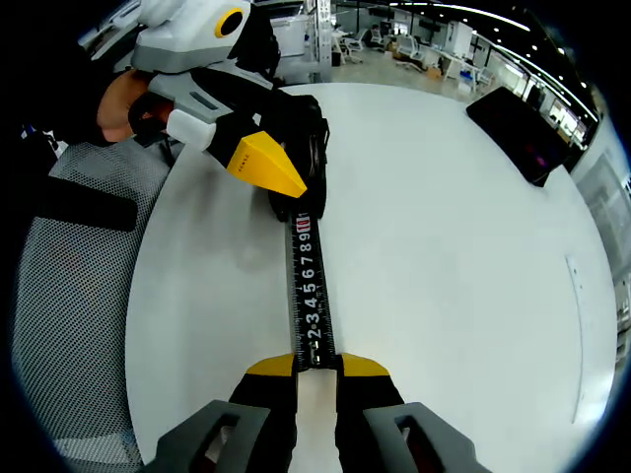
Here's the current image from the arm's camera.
the black tape measure near <314, 345> - width: 0.02m
